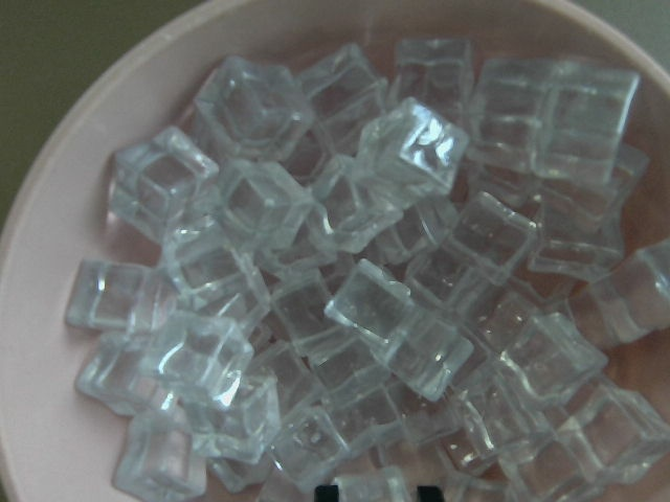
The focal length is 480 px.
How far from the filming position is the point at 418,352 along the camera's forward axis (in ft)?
0.552

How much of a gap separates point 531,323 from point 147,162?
0.133 metres

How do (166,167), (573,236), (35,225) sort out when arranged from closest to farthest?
(35,225)
(166,167)
(573,236)

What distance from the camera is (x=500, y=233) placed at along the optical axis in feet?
0.545

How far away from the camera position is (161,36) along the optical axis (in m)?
0.108

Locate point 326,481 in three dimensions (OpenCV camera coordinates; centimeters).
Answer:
(-0.4, 8.7, 18.1)

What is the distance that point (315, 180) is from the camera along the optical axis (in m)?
0.155

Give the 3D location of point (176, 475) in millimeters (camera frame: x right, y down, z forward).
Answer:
(-50, 71, 153)

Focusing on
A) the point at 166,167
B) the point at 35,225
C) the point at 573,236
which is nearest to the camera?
the point at 35,225

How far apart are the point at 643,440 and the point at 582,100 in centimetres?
10.9

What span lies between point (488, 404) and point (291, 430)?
7.1 cm

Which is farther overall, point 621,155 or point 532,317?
point 532,317

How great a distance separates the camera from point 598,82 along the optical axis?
140 millimetres

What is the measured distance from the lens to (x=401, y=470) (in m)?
0.186

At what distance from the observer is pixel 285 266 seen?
0.164m

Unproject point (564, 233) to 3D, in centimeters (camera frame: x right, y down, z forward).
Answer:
(7.7, -0.5, 16.4)

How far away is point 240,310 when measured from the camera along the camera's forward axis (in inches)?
6.32

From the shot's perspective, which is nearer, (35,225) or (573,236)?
(35,225)

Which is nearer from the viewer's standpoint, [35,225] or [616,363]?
[35,225]

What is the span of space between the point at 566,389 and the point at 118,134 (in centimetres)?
15.8

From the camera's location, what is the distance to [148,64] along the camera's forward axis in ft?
0.364

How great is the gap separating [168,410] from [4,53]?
164 mm

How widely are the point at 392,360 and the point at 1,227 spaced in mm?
175
